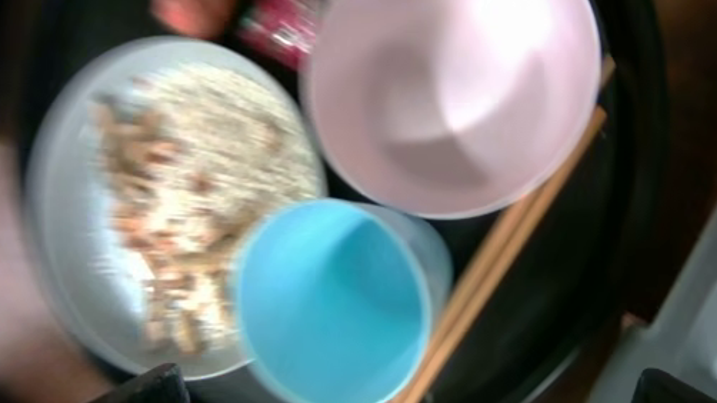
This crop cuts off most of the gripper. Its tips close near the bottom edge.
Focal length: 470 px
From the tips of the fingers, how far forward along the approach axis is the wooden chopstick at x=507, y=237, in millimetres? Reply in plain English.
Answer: The fingertips would draw even with the wooden chopstick at x=507, y=237 after a forward move of 125 millimetres.
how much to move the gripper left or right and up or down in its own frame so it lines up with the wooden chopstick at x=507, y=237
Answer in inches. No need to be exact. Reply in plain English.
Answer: The in-plane displacement from the gripper axis to the wooden chopstick at x=507, y=237 amounts to 2 inches right and 1 inch down.
